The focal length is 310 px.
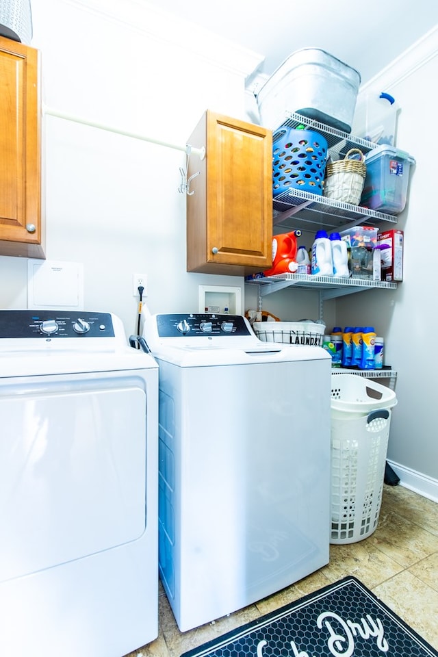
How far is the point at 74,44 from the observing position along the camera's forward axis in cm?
165

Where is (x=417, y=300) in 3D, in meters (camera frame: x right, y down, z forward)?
(1.28, -0.18, 2.04)

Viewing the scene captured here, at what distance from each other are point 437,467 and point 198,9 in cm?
299

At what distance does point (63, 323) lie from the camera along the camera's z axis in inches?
52.7

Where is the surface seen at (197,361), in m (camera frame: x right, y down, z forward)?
(-0.07, 0.11, 1.04)

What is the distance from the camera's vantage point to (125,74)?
5.76 feet

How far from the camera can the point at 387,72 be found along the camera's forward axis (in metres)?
2.15

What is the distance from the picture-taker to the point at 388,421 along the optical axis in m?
1.53

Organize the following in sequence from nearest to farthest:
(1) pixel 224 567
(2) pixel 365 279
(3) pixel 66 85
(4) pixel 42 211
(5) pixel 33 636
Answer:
(5) pixel 33 636 < (1) pixel 224 567 < (4) pixel 42 211 < (3) pixel 66 85 < (2) pixel 365 279

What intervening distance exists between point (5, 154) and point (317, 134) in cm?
160

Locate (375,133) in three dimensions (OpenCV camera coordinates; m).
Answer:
(1.06, -1.33, 2.13)

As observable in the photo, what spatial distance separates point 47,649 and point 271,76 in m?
2.90

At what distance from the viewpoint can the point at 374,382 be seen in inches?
70.6

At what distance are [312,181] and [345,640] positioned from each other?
2.06m

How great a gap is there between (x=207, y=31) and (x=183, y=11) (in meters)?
0.18

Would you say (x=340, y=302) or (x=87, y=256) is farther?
(x=340, y=302)

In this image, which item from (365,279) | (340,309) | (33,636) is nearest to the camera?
(33,636)

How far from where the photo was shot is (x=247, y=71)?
2.07m

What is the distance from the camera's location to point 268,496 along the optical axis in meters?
1.16

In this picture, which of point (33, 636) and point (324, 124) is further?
point (324, 124)

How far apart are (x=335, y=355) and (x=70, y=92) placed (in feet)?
7.28

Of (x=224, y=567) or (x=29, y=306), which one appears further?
(x=29, y=306)

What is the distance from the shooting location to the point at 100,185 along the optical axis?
1.68 metres
